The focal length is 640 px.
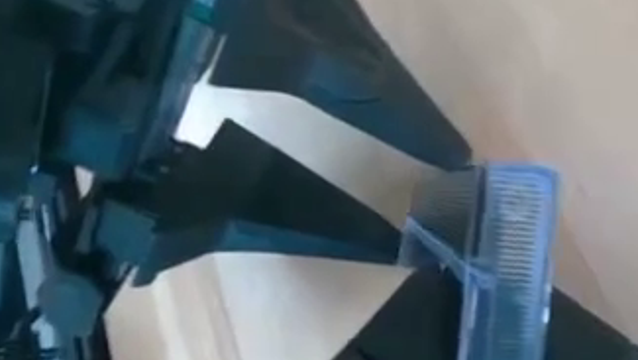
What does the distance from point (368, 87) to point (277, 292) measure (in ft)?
0.348

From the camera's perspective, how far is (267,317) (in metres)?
0.247

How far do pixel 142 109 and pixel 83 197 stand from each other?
3.8 cm

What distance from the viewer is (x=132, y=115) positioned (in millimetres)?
171

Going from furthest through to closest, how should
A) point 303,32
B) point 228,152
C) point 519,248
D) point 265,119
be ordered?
point 265,119, point 228,152, point 303,32, point 519,248

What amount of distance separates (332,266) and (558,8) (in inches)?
4.47

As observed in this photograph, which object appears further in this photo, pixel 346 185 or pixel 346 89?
pixel 346 185

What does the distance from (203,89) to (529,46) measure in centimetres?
16.5

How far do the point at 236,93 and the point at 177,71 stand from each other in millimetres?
115

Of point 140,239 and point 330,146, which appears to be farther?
point 330,146

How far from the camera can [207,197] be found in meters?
0.189

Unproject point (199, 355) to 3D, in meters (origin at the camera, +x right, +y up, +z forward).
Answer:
(-0.048, -0.073, 0.275)

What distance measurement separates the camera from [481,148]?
7.40 inches

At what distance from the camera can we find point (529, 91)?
0.587ft

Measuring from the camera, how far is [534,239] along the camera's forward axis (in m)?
0.083

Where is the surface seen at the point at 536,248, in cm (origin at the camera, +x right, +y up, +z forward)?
(2.9, -0.9, 8.2)

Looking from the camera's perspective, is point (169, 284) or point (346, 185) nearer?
point (346, 185)

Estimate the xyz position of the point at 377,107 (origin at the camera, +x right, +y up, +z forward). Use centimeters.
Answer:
(1.6, 1.9, 17.0)

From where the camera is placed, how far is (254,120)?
271 mm

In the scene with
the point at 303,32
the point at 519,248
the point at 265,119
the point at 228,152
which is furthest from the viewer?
the point at 265,119

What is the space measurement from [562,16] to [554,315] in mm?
120

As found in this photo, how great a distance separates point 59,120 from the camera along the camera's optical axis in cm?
17.0

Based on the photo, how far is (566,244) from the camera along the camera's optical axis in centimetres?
16.4
